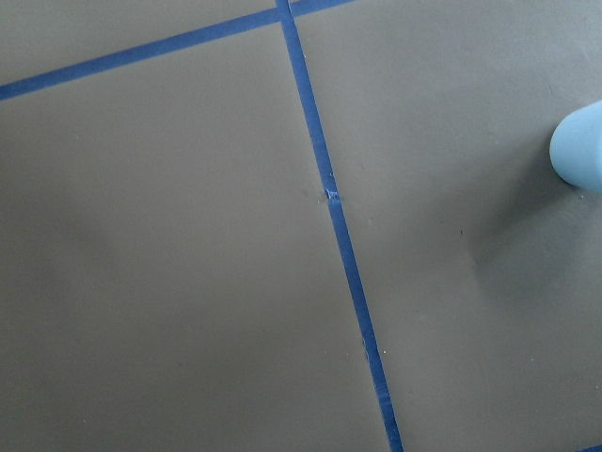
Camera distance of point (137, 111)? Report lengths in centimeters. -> The depth is 32 cm.
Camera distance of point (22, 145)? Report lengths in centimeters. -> The depth is 32 cm.
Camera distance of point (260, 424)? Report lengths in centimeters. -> The depth is 36 cm.
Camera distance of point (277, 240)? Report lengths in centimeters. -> The depth is 33 cm.
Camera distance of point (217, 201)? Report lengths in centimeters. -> The depth is 33 cm.
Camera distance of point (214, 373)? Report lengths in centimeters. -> The depth is 35 cm.
